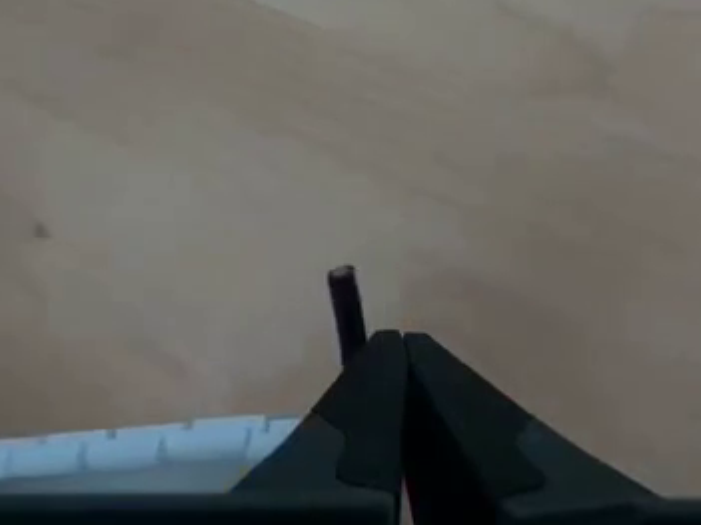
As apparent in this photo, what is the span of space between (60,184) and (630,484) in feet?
0.513

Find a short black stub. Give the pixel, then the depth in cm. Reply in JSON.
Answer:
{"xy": [346, 310], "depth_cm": 14.1}

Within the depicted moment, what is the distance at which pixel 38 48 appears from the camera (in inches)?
7.00

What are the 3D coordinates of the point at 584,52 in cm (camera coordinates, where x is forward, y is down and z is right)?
(13.4, -4.4, 4.8)

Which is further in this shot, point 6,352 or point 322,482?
point 6,352

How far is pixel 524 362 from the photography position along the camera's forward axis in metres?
0.132

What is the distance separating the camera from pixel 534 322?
5.20 inches

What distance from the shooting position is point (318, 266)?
14.7 cm

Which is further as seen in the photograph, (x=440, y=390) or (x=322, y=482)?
(x=440, y=390)

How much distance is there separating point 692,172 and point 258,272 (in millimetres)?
94

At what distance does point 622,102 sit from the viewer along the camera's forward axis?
0.429 ft

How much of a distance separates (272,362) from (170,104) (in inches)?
2.77

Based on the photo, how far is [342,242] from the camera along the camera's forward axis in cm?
14.6

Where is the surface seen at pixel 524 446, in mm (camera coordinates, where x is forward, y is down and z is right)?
(67, 19, 18)

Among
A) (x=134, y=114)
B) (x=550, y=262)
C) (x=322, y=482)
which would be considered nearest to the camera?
(x=322, y=482)

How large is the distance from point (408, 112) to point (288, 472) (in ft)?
0.327

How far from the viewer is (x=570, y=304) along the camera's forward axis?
0.131m

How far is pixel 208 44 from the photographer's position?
161 millimetres
